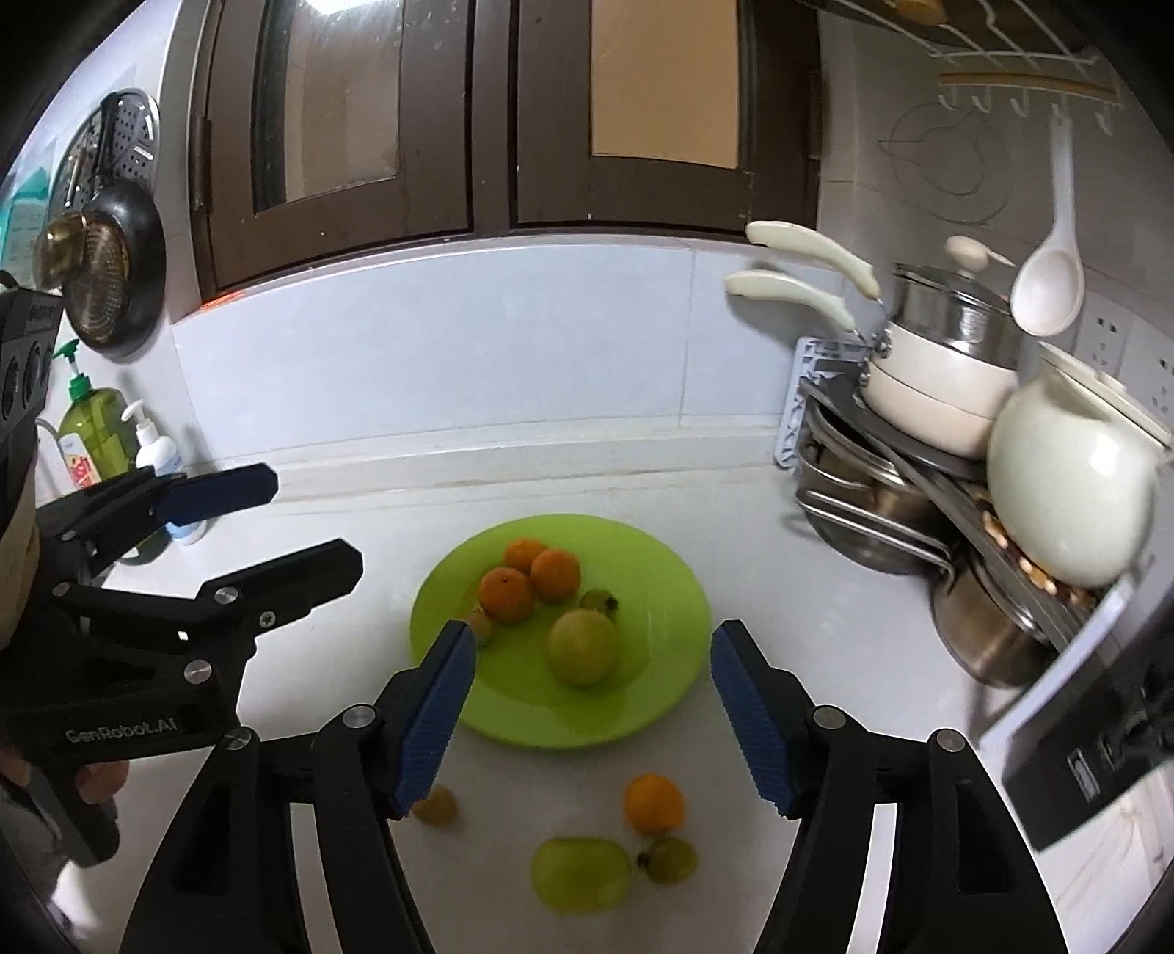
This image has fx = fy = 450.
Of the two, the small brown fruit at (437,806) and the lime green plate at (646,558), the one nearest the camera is the small brown fruit.
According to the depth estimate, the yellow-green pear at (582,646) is twenty-seven centimetres from the camera.
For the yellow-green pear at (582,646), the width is five centimetres.
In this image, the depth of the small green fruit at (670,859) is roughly eighteen centimetres.
